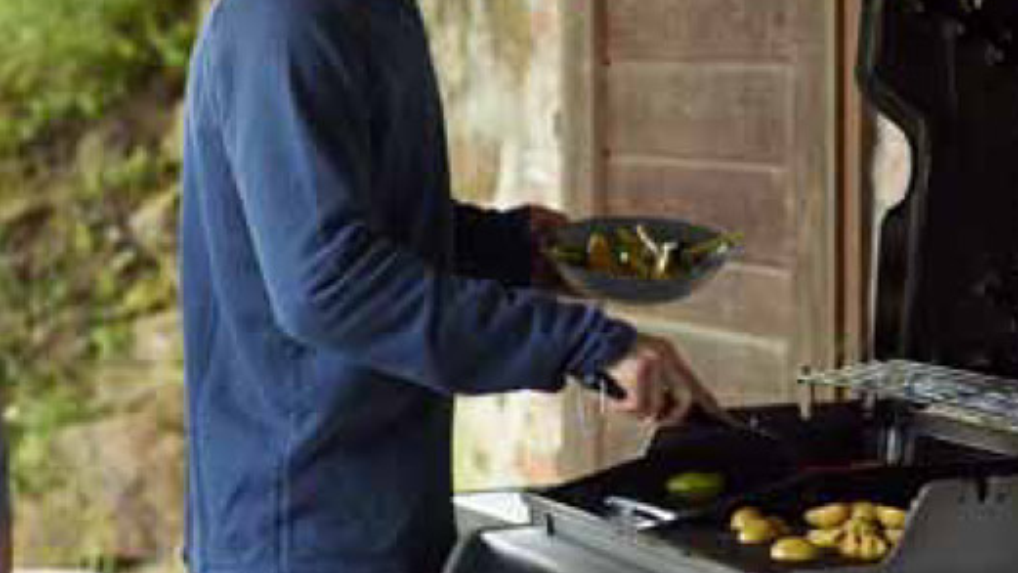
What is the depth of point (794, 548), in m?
2.768
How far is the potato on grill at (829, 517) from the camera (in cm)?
289.3
